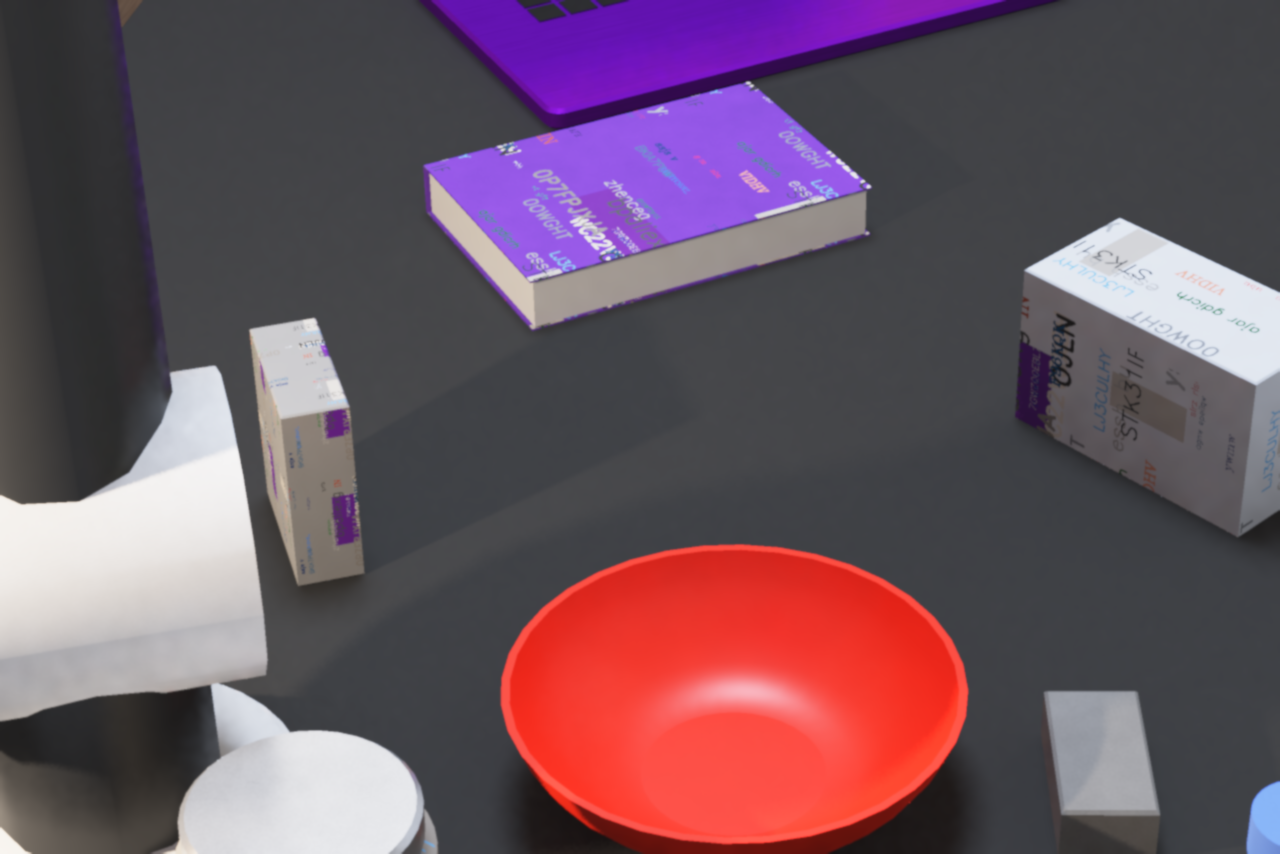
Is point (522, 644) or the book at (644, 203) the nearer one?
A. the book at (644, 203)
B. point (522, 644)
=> B
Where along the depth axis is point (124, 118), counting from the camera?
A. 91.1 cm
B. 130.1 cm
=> A
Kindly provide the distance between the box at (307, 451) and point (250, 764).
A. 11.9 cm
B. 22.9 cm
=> B
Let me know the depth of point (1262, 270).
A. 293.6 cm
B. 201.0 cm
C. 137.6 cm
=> C
